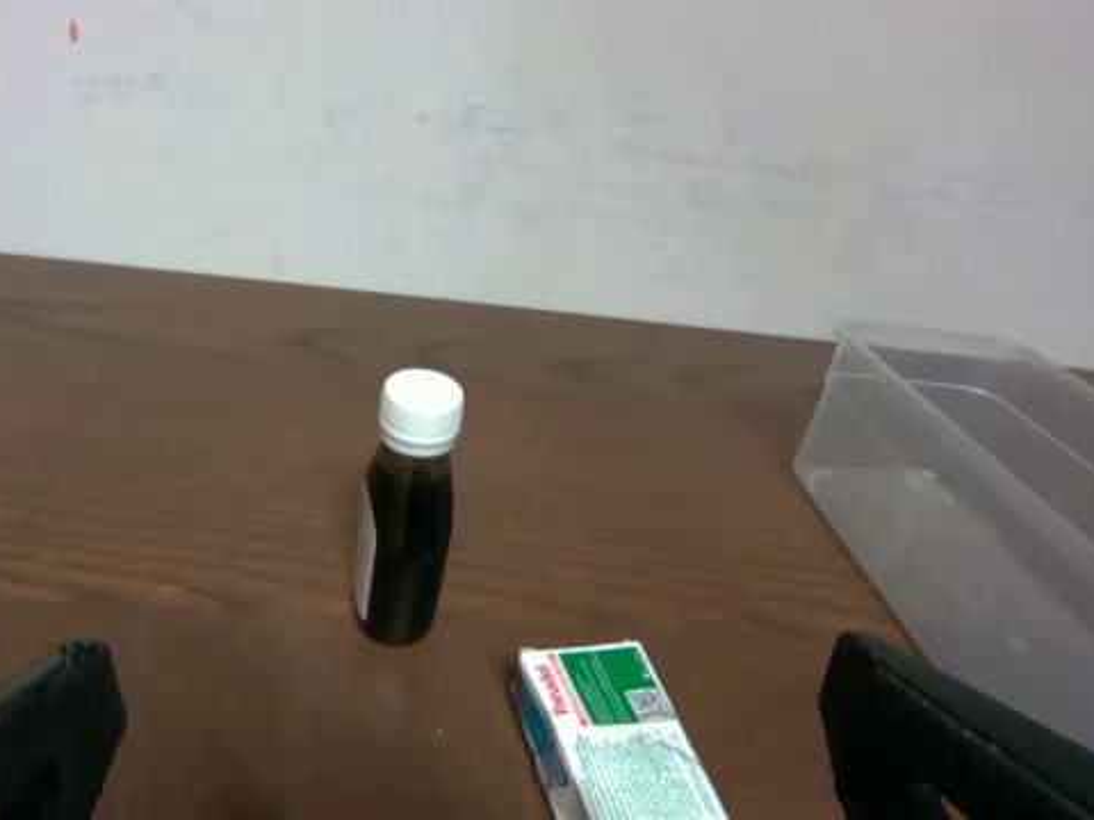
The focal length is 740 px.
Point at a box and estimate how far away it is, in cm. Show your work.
Position in the image: (618, 766)
Opposite edges: (538, 767), (672, 715)
Size in the image = √((672 − 538)² + (767 − 715)²) = 144 px
Actual size ≈ 5.0 cm
Depth = focal length × actual size / size in the image = 740 × 5.0 / 144 = 25.7 cm
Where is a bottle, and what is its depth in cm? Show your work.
Position in the image: (406, 511)
Opposite edges: (361, 501), (451, 511)
Size in the image = √((451 − 361)² + (511 − 501)²) = 91 px
Actual size ≈ 3.5 cm
Depth = focal length × actual size / size in the image = 740 × 3.5 / 91 = 28.5 cm
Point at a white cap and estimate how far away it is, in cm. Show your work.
Position in the image: (420, 411)
Opposite edges: (420, 370), (420, 456)
Size in the image = 456 − 370 = 86 px
Actual size ≈ 3.2 cm
Depth = focal length × actual size / size in the image = 740 × 3.2 / 86 = 27.5 cm
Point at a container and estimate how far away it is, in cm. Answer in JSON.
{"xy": [978, 468], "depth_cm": 31.5}
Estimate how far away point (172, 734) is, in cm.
26.2
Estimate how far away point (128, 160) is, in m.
0.554
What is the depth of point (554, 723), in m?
0.254
